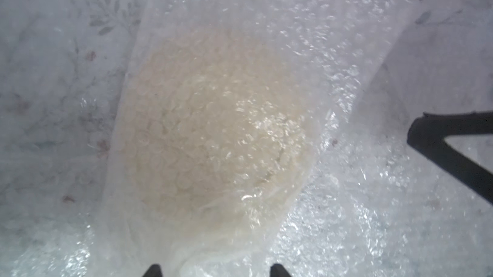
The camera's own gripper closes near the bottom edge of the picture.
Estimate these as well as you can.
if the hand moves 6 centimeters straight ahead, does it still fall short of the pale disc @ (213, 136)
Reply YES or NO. YES
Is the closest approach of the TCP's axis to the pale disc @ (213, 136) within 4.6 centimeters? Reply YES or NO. YES
